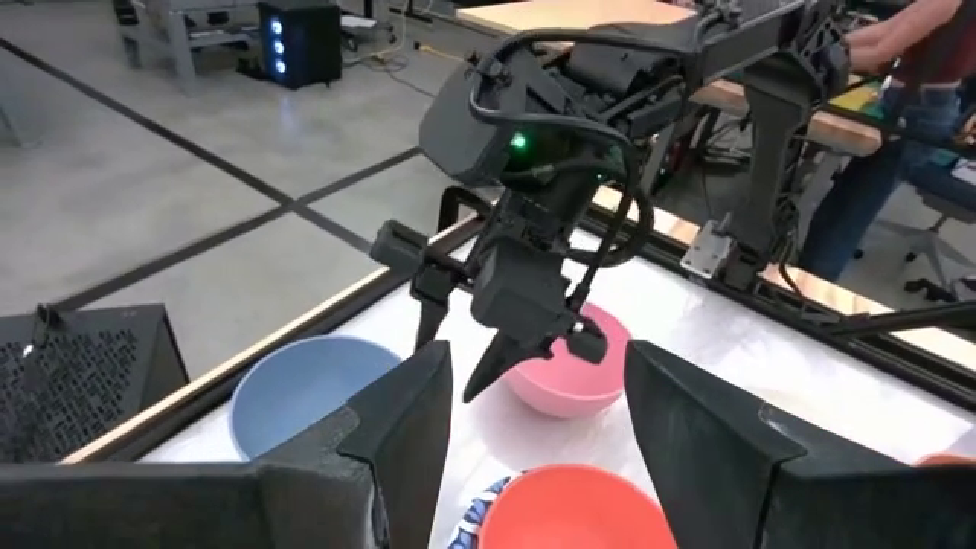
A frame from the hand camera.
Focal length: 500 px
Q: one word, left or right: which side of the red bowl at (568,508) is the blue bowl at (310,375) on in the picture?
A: Left
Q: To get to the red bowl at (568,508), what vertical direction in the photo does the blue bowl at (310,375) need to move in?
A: Down
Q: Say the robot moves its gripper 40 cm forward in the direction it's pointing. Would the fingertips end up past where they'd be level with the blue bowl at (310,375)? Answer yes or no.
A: Yes
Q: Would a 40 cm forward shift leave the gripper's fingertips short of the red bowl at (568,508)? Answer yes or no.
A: No
